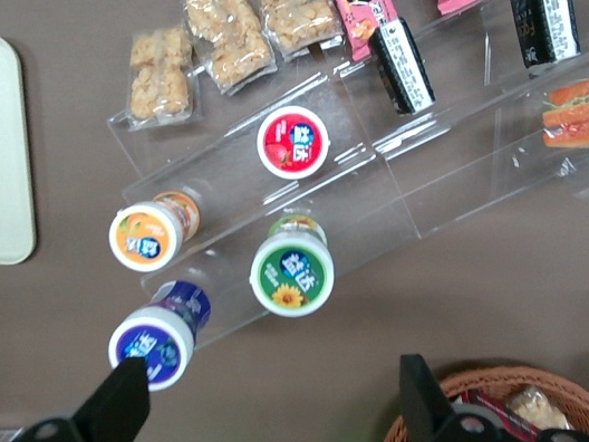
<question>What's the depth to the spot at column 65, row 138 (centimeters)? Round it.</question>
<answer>51</answer>
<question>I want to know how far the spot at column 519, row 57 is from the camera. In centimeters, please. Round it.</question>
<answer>46</answer>
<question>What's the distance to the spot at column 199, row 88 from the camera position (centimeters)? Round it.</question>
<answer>48</answer>
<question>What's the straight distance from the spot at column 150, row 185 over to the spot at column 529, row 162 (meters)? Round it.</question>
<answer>0.44</answer>
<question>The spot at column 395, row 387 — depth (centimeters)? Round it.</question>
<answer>55</answer>
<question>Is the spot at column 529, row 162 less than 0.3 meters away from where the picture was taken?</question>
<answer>nope</answer>
